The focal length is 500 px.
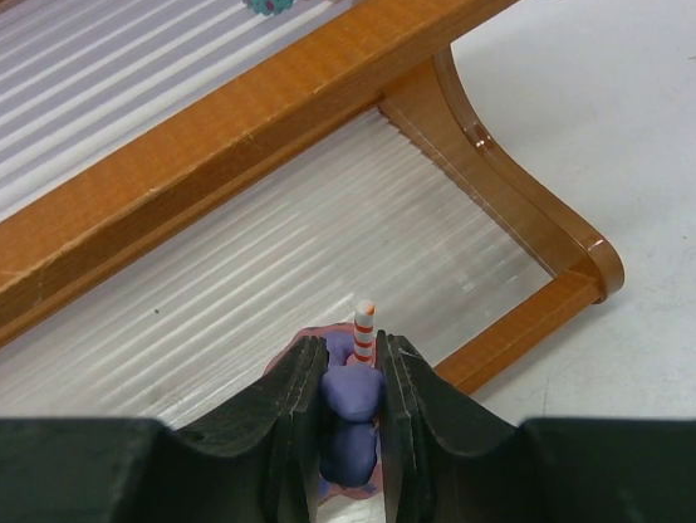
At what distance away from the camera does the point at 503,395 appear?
0.218 meters

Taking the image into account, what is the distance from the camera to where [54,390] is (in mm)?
268

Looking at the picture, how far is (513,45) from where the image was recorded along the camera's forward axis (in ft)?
1.058

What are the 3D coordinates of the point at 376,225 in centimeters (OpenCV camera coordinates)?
(1.6, -2.0, 27.6)

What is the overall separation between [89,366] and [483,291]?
0.704 feet

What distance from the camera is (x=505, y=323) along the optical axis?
0.212 metres

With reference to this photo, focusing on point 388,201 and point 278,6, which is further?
point 388,201

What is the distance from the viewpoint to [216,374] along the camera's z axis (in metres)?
0.253

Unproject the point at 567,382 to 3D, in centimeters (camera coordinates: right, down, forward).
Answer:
(9.6, 5.3, 21.5)

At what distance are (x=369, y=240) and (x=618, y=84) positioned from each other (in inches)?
6.94

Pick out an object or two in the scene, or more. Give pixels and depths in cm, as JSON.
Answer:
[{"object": "purple toy", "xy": [351, 448], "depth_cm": 10.7}]

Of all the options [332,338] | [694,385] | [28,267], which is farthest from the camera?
[694,385]

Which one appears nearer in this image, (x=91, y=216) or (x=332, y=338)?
(x=91, y=216)

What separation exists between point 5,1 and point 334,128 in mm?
171

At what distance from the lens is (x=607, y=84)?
291 mm

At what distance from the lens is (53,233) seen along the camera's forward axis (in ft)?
0.336

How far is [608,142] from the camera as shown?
0.271 meters

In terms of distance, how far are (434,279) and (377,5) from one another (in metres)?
0.158
